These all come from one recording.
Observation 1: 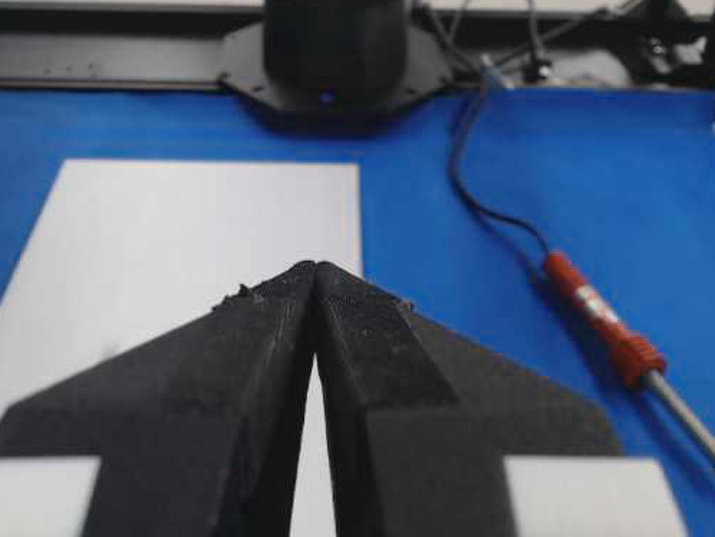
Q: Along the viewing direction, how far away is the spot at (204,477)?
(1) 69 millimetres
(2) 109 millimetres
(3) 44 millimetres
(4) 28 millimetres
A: 1
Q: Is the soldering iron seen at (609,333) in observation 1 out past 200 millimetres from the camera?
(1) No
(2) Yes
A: 2
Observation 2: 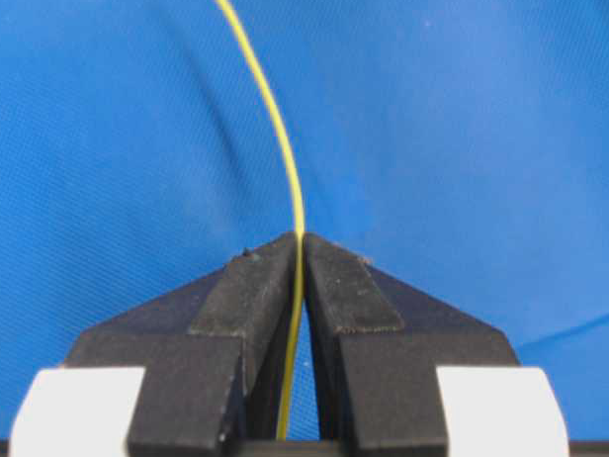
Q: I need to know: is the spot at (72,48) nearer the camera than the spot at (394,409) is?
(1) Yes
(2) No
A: 2
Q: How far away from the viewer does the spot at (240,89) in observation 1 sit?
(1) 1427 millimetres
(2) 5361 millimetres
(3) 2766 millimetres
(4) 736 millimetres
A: 4
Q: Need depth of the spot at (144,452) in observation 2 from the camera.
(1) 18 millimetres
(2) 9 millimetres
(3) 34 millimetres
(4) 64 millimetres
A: 4
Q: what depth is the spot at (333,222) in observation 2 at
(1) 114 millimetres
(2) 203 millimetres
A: 2
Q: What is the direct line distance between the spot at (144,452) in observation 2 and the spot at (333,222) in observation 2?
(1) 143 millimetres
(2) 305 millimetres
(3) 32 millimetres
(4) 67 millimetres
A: 1
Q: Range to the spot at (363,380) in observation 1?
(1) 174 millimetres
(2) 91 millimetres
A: 2
